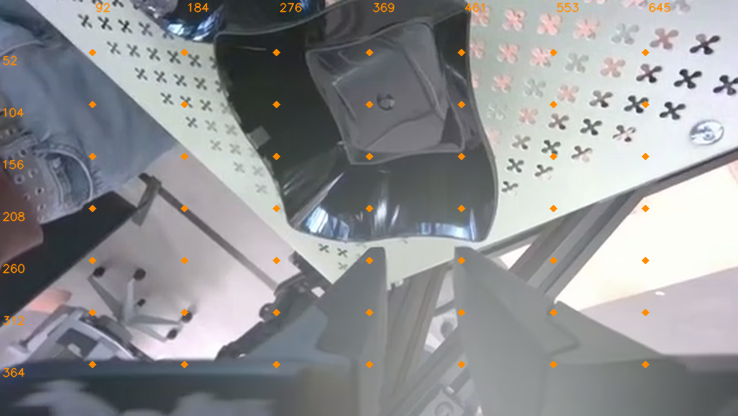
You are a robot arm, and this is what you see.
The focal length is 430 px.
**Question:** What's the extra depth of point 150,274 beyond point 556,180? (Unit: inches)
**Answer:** 97.4

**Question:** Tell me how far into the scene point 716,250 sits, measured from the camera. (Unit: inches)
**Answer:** 12.9

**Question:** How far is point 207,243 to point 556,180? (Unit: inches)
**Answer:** 87.0

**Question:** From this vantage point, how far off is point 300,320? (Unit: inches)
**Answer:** 2.8

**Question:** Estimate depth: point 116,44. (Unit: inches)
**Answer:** 8.2

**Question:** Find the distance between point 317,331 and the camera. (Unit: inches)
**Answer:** 2.6

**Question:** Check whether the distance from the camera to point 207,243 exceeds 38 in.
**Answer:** yes

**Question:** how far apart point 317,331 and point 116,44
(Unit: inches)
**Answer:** 8.0

